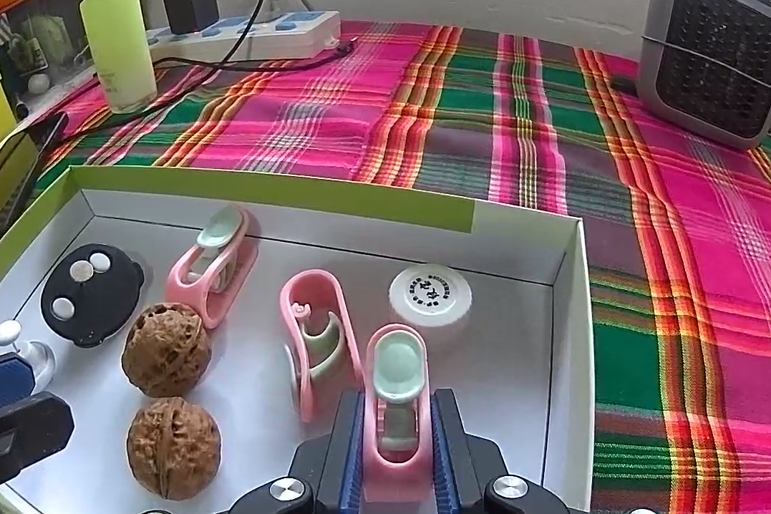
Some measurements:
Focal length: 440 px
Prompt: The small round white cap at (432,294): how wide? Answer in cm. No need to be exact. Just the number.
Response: 3

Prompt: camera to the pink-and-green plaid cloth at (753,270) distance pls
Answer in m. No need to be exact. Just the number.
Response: 0.17

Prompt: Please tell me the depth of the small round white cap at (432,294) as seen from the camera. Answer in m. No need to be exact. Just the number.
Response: 0.14

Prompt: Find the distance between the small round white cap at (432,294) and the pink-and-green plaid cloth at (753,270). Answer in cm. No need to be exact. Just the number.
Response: 18

